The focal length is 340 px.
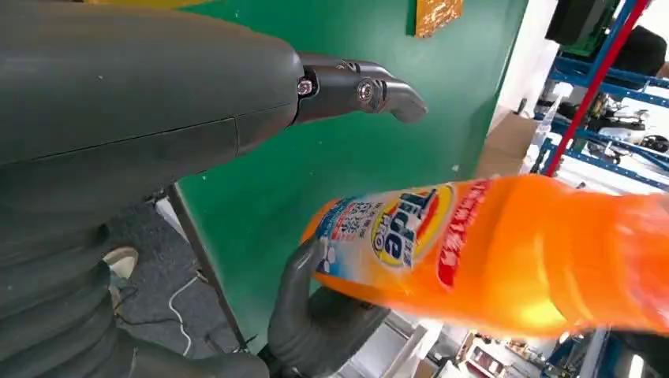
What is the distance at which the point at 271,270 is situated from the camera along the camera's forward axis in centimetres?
41.0

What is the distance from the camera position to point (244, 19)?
255 millimetres

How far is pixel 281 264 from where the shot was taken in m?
0.418

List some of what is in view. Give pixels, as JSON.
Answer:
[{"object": "red bar", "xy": [587, 94]}]

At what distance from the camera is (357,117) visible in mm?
419
